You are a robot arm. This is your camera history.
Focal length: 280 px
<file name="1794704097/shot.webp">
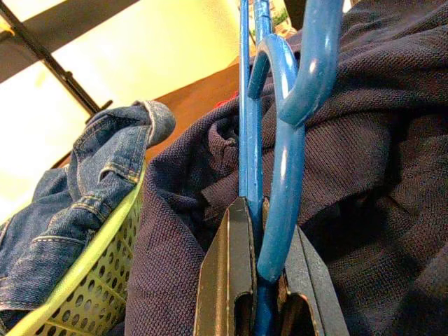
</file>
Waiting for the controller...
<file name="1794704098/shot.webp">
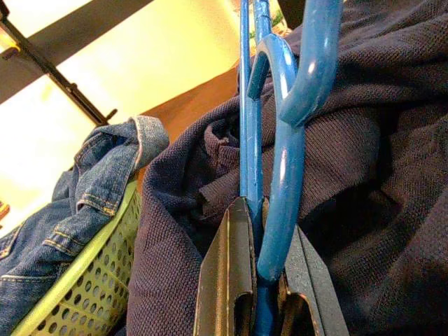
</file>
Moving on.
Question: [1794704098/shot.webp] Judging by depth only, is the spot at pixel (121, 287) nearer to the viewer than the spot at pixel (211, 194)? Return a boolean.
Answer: False

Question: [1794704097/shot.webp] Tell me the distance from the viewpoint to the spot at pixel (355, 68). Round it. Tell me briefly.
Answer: 12 centimeters or so.

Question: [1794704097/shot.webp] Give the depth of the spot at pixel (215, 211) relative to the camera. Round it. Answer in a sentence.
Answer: It's 15 centimeters away.

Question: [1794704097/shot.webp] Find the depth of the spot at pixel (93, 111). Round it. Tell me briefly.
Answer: Around 94 centimeters.

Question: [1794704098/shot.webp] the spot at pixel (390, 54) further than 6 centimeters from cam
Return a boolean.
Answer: True

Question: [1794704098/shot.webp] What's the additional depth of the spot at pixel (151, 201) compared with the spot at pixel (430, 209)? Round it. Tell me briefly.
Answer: Looks like 4 centimeters.

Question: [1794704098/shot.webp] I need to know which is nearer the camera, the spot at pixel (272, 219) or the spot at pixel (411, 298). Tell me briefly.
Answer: The spot at pixel (272, 219).

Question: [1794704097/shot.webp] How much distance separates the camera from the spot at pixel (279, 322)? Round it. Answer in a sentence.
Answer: It's 7 centimeters away.

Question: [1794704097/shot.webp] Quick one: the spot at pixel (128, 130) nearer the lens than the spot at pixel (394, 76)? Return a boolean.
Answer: False

